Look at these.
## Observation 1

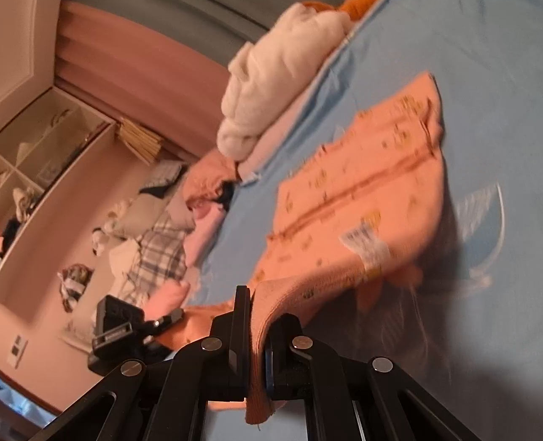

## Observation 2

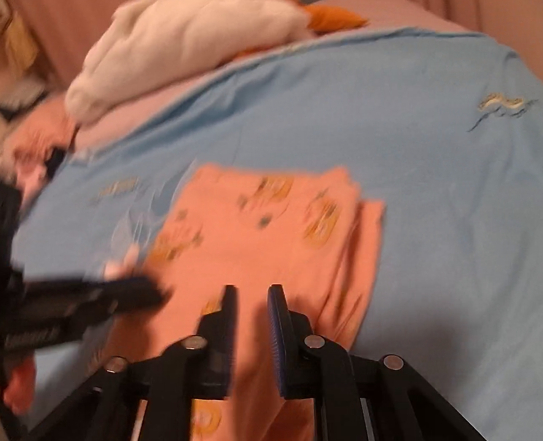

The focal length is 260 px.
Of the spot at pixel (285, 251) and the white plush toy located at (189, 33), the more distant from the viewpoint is the white plush toy located at (189, 33).
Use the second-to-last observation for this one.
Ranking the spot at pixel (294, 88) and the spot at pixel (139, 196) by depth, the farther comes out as the spot at pixel (139, 196).
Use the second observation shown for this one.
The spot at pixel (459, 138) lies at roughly 22.1 cm from the camera.
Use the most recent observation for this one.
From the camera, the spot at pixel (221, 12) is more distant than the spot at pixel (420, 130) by 8.6 cm.
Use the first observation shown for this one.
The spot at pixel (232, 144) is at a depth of 82.5 cm.
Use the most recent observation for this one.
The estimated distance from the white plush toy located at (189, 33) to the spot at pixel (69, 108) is 39.2 cm.
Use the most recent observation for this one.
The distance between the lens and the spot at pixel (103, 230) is 31.1 cm.
